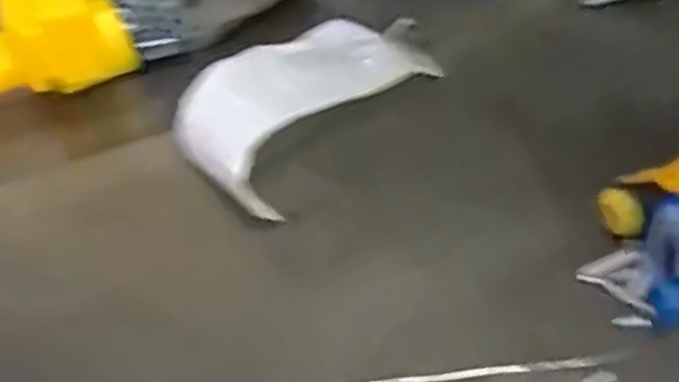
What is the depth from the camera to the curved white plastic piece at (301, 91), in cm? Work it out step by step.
Edges: (223, 192), (411, 19)
Actual size across the view ~ 14.5 cm
Size in pixels = sqrt((411 - 223)**2 + (192 - 19)**2) = 255 px
Focal length ~ 800 px
Depth = focal length * actual size / size in pixels = 800 * 14.5 / 255 = 45.5 cm
